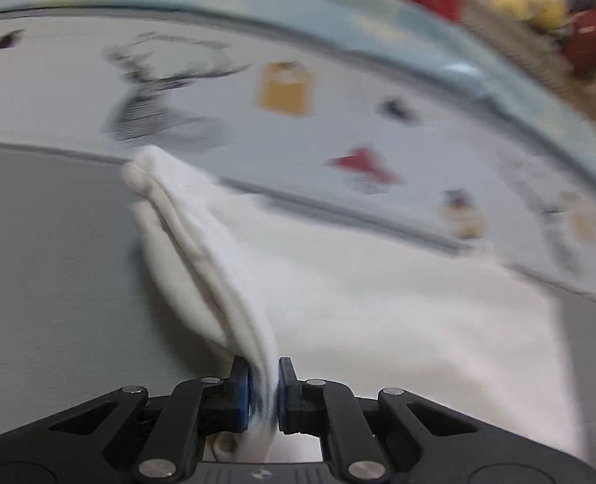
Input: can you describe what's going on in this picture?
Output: a black two-fingered gripper is pinching part of a piece of white fabric that's lying on a grey surface. behind it is a pale band printed with a deer and other small pictures, with some light blue material beyond that. the background is rather blurry.
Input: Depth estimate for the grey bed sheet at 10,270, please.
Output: roughly 20.2 centimeters
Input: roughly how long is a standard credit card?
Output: a standard credit card is about 8.6 cm long.
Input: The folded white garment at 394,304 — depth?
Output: roughly 23.0 centimeters
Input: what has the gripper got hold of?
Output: a fold of white fabric
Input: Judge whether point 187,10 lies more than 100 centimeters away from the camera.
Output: no
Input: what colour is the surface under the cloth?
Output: it's grey.
